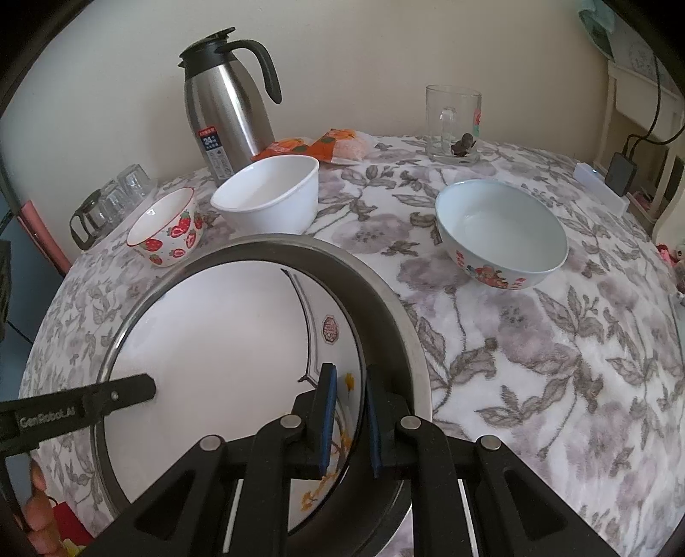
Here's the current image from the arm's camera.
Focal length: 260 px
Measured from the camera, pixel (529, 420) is 5 in away.
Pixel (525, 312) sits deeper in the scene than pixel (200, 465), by 5 in.
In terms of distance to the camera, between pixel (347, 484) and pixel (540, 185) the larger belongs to pixel (540, 185).
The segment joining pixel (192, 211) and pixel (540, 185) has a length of 19 in.
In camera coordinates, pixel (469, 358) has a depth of 7 in.
